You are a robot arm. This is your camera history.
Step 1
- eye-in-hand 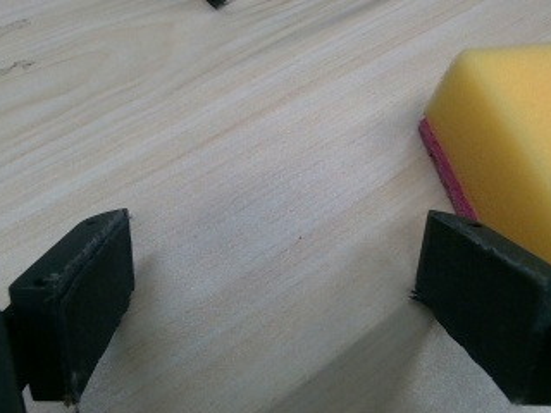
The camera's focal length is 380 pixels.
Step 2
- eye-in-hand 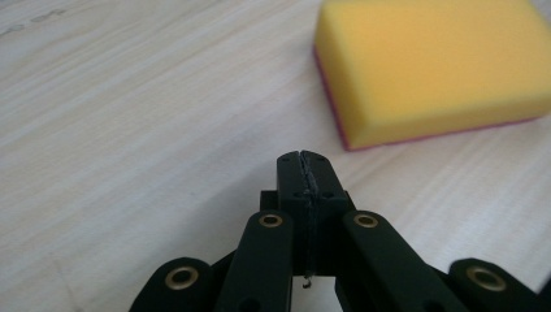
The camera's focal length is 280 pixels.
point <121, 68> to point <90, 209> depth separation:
3 centimetres
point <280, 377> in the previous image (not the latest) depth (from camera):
9 centimetres
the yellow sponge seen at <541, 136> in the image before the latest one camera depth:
10 centimetres
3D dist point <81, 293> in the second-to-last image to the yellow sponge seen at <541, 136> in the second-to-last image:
11 centimetres
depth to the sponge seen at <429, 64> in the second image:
13 centimetres
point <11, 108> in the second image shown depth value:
14 centimetres
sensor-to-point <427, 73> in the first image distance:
15 centimetres
